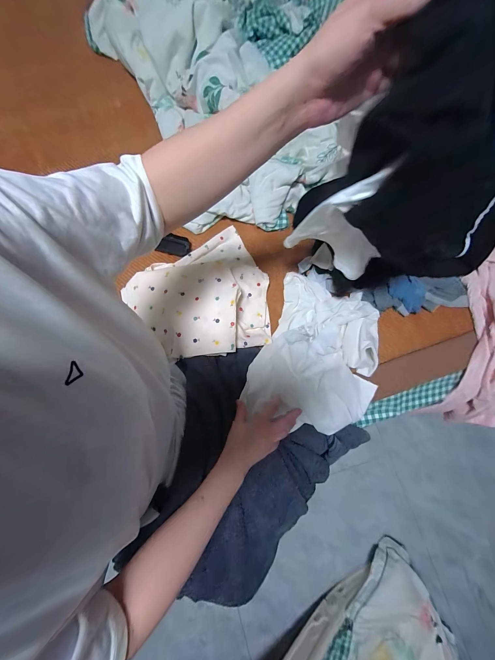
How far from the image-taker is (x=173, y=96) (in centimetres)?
72.0

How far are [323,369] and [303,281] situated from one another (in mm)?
233

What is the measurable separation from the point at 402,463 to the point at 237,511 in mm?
845

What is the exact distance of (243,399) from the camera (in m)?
0.52

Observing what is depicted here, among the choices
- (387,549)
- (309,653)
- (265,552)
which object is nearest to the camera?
(265,552)

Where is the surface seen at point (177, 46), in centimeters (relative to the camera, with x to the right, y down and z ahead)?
(-18.9, -76.5, 65.7)

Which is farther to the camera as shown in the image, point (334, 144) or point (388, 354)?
point (334, 144)

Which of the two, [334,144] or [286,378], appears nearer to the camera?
[286,378]

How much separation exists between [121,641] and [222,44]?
3.693ft

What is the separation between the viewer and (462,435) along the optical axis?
3.298 ft

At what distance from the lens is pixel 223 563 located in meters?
0.48

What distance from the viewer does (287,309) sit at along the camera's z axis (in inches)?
24.87

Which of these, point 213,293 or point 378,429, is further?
point 378,429

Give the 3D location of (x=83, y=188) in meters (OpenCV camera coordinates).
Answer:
(-0.166, -0.144, 0.247)

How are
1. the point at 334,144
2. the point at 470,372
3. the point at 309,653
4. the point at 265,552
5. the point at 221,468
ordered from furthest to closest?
the point at 309,653 → the point at 334,144 → the point at 470,372 → the point at 265,552 → the point at 221,468

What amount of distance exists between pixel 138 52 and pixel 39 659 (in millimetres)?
1198

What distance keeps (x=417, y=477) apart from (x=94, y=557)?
120.1 cm

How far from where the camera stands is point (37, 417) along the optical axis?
0.19 metres

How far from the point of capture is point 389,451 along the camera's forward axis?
3.478ft

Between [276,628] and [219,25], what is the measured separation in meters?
1.91

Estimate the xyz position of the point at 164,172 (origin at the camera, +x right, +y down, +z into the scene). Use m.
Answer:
(-0.105, -0.200, 0.309)

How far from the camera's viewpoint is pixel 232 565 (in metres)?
0.49

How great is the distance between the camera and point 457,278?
625 millimetres
